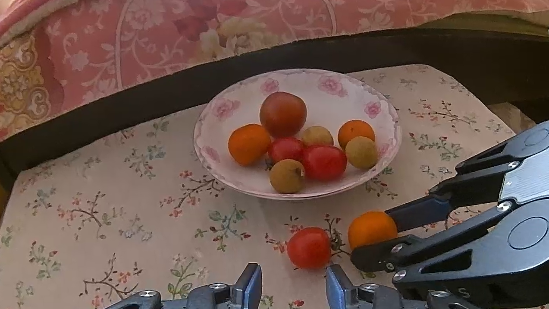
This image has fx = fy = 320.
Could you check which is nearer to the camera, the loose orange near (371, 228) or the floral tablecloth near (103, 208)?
the loose orange
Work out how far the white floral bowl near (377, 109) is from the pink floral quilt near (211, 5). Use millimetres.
around 203 mm
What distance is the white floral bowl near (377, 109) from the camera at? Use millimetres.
around 296 mm
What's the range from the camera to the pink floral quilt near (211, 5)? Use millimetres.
around 286 mm
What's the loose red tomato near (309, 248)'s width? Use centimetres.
around 3.0 cm
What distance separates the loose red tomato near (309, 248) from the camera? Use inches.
around 8.2 in
